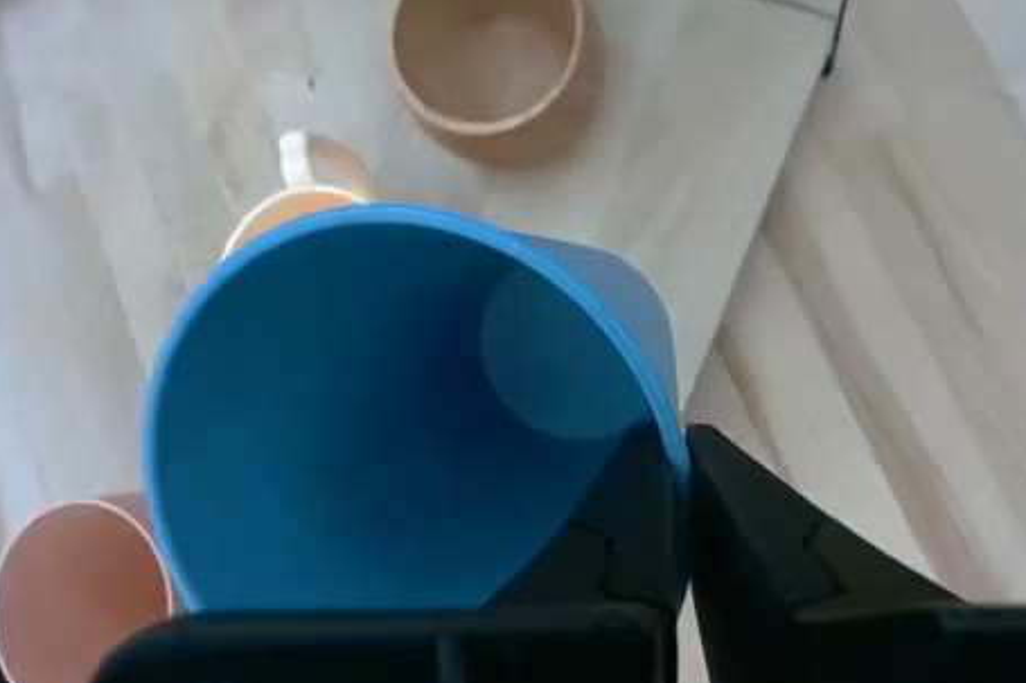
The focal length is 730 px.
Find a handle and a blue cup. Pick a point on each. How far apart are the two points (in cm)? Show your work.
Handle: at (305, 147), depth ≈ 30.3 cm
Blue cup: at (416, 361), depth ≈ 15.9 cm
Difference across the image ≈ 11.9 cm
Depth difference = 30.3 - 15.9 = 14.4 cm
Straight-line distance = sqrt(difference across the image^2 + depth difference^2) = sqrt(11.9^2 + 14.4^2) = 18.7 cm
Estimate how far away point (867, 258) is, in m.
0.368
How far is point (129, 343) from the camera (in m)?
0.456
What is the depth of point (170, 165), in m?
0.462
